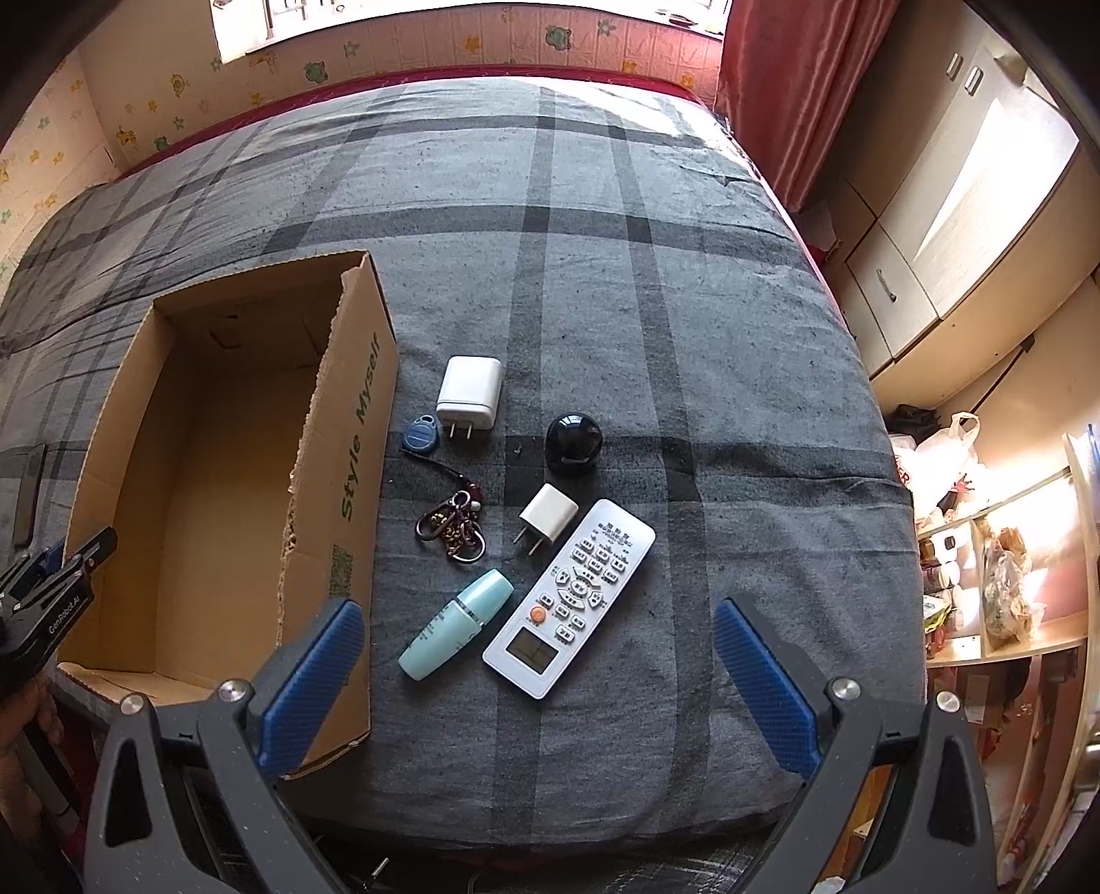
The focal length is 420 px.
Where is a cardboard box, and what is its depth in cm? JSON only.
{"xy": [234, 457], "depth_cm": 28.6}
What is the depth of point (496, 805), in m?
0.211
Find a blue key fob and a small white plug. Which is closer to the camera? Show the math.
Blue key fob: pixel (421, 436), depth ≈ 30.2 cm
Small white plug: pixel (548, 514), depth ≈ 26.9 cm
Compare the depths: 26.9 < 30.2
Closer: small white plug
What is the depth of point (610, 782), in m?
0.220
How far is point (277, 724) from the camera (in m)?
0.063
